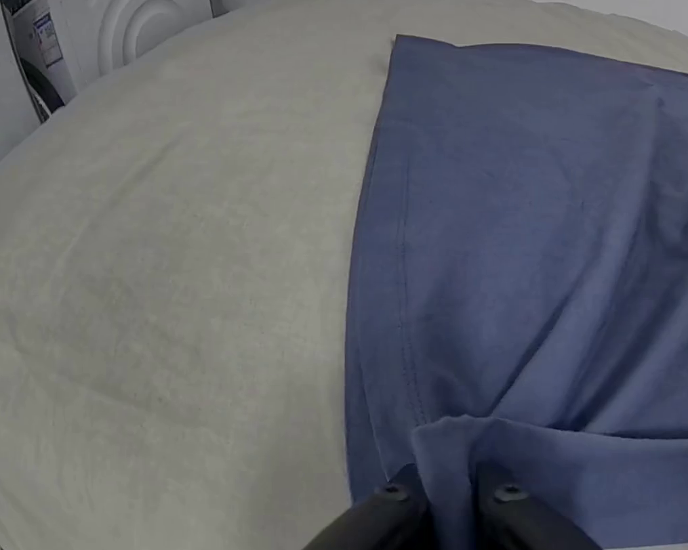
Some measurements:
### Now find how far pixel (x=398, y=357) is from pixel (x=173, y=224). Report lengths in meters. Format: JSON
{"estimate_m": 0.162}

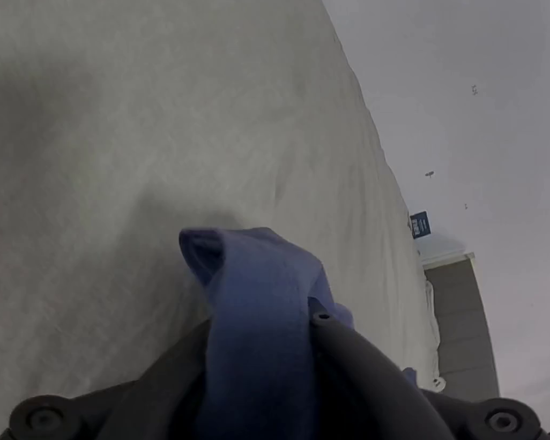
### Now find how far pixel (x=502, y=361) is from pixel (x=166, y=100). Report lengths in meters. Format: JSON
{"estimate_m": 3.774}

